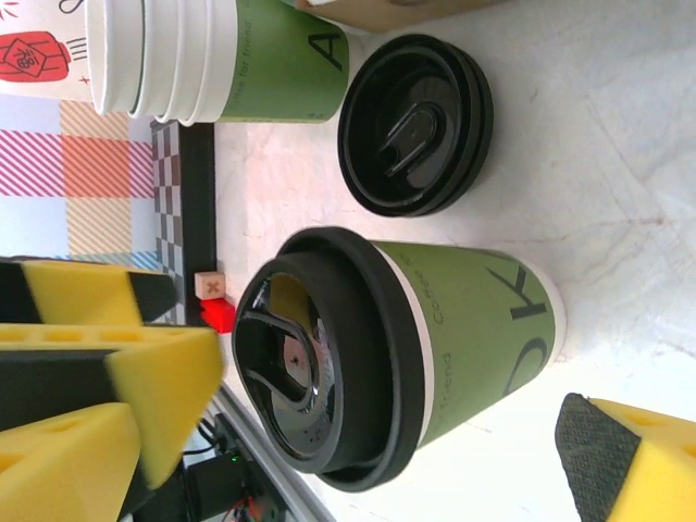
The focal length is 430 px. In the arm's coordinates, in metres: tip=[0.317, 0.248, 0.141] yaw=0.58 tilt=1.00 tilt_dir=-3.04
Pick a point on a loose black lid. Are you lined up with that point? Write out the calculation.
Loose black lid: pixel (415, 124)
Where the gripper would land if lowered straight down: (618, 336)
Offset right in the picture ≈ -0.093 m
Offset up in the picture ≈ 0.100 m
Picture right, in the arm's axes = (cos(yaw), sin(yaw)) = (cos(0.58), sin(0.58)) = (0.836, 0.548)
Picture up, in the arm's axes = (-sin(yaw), cos(yaw)) = (-0.548, 0.836)
Move = offset right · picture right + offset up · picture up = -0.093 · (0.836, 0.548) + 0.100 · (-0.548, 0.836) = (-0.133, 0.033) m
Target = tip + move = (0.317, 0.248) + (-0.133, 0.033) = (0.184, 0.281) m
Length of the move = √((-0.133)² + 0.033²) = 0.137 m
Lined up (within 0.02 m)? 0.137 ≥ 0.02, so no
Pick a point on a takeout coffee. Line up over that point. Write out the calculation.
Takeout coffee: pixel (413, 360)
Where the gripper would land if lowered straight down: (618, 336)
Offset right in the picture ≈ -0.009 m
Offset up in the picture ≈ 0.007 m, after correcting for the viewing angle (in raw pixels, the point is below the landing spot)
Picture right, in the arm's axes = (cos(yaw), sin(yaw)) = (cos(0.58), sin(0.58)) = (0.836, 0.548)
Picture up, in the arm's axes = (-sin(yaw), cos(yaw)) = (-0.548, 0.836)
Move = offset right · picture right + offset up · picture up = -0.009 · (0.836, 0.548) + 0.007 · (-0.548, 0.836) = (-0.011, 0.001) m
Target = tip + move = (0.317, 0.248) + (-0.011, 0.001) = (0.306, 0.249) m
Length of the move = √((-0.011)² + 0.001²) = 0.011 m
Lined up before moving (within 0.02 m)? 0.011 < 0.02, so yes
